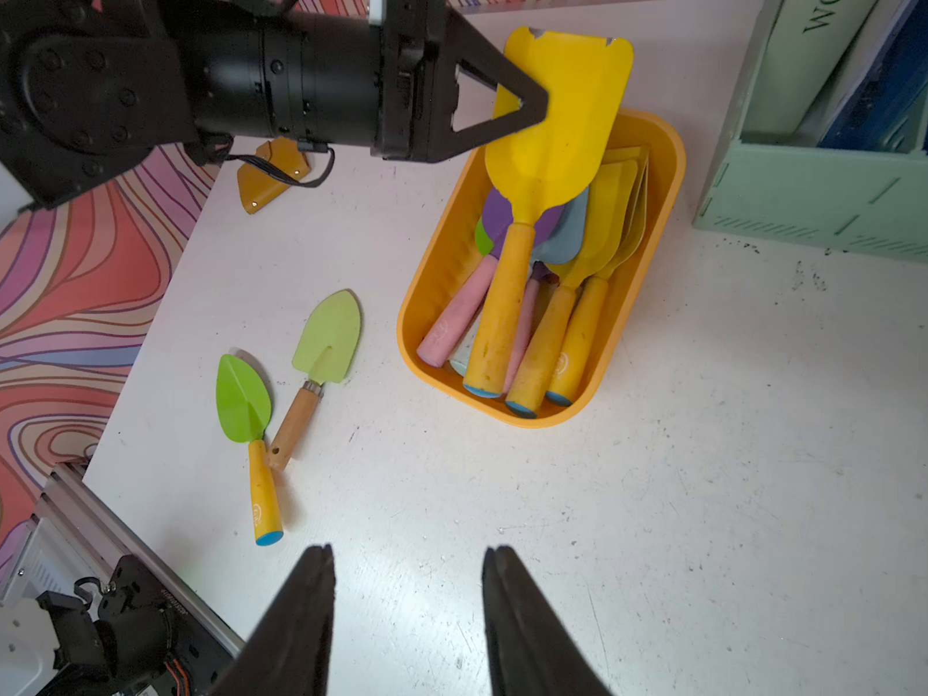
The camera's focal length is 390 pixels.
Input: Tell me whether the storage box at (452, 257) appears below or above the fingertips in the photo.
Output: Above.
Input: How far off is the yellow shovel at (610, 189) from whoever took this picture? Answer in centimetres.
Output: 32.2 centimetres.
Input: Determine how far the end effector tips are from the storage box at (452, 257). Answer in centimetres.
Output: 30.6 centimetres.
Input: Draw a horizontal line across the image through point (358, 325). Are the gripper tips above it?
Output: No.
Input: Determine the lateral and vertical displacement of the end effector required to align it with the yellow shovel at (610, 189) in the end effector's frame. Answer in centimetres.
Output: 15.8 centimetres right and 5.3 centimetres up.
